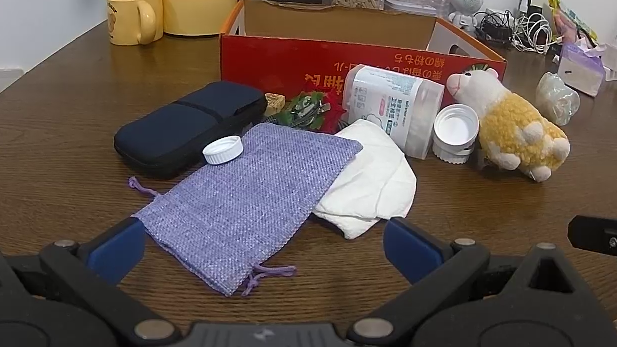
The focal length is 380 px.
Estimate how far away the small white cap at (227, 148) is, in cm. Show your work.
Physical span: about 2.9 cm
Opposite edges: (204, 157), (242, 143)
Span in pixels = sqrt((242 - 204)^2 + (157 - 143)^2) = 40 px
Distance = focal length * physical span / span in pixels = 380 * 2.9 / 40 = 27.6 cm
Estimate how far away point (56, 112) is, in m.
0.364
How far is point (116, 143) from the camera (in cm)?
28.1
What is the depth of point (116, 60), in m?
0.507
